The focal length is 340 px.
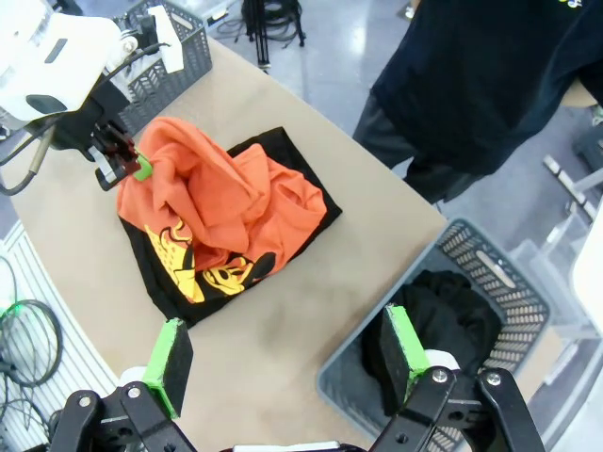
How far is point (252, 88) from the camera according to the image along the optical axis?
63.4cm

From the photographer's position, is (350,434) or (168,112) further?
(168,112)

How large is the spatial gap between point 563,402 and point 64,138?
2.107 m

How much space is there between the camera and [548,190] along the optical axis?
1522mm

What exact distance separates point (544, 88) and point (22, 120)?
0.627 metres

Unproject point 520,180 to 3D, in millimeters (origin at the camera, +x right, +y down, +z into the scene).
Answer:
(1164, -284, 1538)

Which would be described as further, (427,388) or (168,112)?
(168,112)

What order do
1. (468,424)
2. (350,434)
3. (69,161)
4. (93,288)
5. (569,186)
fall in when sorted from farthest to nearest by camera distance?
(569,186), (69,161), (93,288), (350,434), (468,424)

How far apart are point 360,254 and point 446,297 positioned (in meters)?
0.153

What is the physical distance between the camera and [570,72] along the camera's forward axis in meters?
0.354

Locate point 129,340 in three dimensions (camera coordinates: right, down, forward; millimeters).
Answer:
(-291, 181, 516)

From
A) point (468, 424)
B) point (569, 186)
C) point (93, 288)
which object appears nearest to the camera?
point (468, 424)

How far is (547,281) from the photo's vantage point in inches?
50.77

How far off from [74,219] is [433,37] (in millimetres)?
736

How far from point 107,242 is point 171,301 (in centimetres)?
18.7

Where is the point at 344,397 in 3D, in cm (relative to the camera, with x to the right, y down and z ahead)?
(6.7, 25.0, 48.0)

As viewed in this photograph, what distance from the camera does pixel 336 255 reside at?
0.548m

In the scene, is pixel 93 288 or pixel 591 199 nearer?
pixel 93 288

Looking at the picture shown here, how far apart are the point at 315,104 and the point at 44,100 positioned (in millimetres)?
1590

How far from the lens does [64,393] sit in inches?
24.27

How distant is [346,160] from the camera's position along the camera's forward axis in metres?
0.590

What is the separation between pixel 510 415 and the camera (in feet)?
0.231

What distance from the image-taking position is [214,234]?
1.412ft
